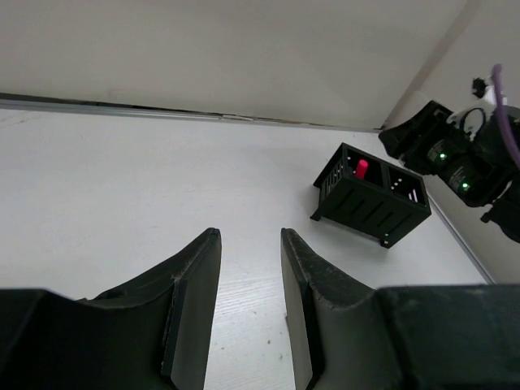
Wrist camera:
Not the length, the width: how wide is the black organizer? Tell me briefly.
The black organizer: about 14.6 centimetres.
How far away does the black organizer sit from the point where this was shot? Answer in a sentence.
I'd estimate 58.5 centimetres.
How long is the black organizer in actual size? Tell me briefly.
22.1 centimetres or so.
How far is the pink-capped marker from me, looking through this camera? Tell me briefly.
About 59.1 centimetres from the camera.
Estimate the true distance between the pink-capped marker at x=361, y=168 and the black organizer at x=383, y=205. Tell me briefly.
About 7.9 centimetres, straight-line.
